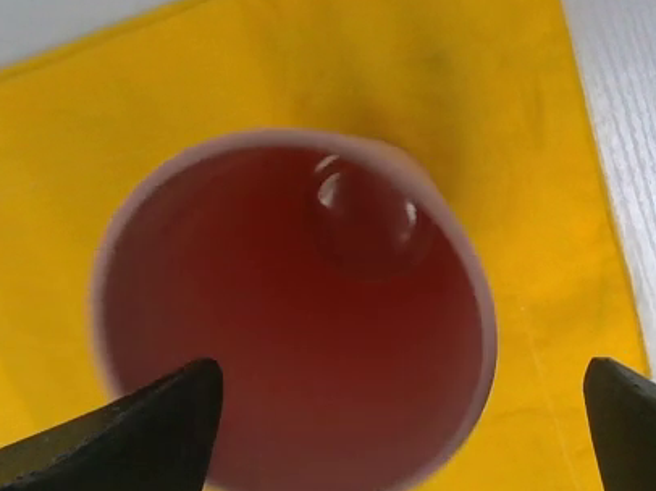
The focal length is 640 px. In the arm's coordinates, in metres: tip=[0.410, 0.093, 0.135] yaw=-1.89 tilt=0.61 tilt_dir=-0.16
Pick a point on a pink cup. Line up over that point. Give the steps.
Pink cup: at (299, 259)
Going straight down, the gripper lands at: (432, 262)
Offset right in the picture ≈ -0.050 m
Offset up in the picture ≈ 0.002 m
Picture right, in the arm's axes = (cos(yaw), sin(yaw)) = (cos(-1.89), sin(-1.89)) = (-0.314, -0.949)
Picture up, in the arm's axes = (-sin(yaw), cos(yaw)) = (0.949, -0.314)
Move = offset right × picture right + offset up × picture up = -0.050 × (-0.314, -0.949) + 0.002 × (0.949, -0.314) = (0.018, 0.047) m
Target = tip + move = (0.410, 0.093) + (0.018, 0.047) = (0.428, 0.140) m
Length of the move = √(0.018² + 0.047²) = 0.050 m
Already lined up (within 0.02 m)? 0.050 ≥ 0.02, so no
